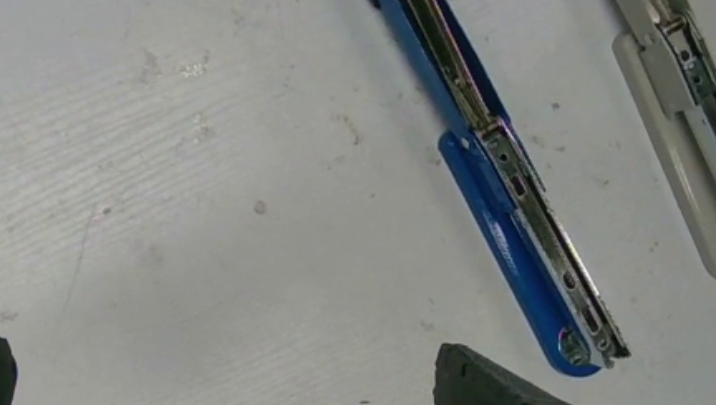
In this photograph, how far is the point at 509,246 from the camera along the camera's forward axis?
386 millimetres

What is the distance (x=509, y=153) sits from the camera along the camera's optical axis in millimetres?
370

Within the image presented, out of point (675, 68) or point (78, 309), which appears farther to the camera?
point (675, 68)

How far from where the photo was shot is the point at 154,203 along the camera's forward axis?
0.350 meters

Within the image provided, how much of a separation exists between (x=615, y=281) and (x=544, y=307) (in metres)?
0.052

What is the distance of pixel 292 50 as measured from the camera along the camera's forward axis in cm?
36.9

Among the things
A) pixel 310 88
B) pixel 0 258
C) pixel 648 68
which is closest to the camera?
pixel 0 258

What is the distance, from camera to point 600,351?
383 millimetres

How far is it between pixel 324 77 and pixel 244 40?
1.73 inches

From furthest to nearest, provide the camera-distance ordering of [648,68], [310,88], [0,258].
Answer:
[648,68] > [310,88] > [0,258]

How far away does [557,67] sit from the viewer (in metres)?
0.407

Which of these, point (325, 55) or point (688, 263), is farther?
point (688, 263)

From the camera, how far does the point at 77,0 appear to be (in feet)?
1.117

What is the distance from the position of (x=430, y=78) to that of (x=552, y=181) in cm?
9.2

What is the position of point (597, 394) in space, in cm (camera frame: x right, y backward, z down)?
(13.2, -41.5, 10.8)

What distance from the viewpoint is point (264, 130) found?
0.365 meters

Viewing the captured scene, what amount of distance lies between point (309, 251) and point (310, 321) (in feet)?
0.119

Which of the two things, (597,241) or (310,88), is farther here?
(597,241)

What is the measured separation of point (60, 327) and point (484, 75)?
243 millimetres

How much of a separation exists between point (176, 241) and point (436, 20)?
165mm

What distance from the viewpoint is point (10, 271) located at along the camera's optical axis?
33.1 centimetres

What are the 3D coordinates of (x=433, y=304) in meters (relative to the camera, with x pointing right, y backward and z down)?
(0.039, -0.389, 0.055)

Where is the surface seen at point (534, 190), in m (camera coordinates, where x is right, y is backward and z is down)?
(0.085, -0.372, -0.005)
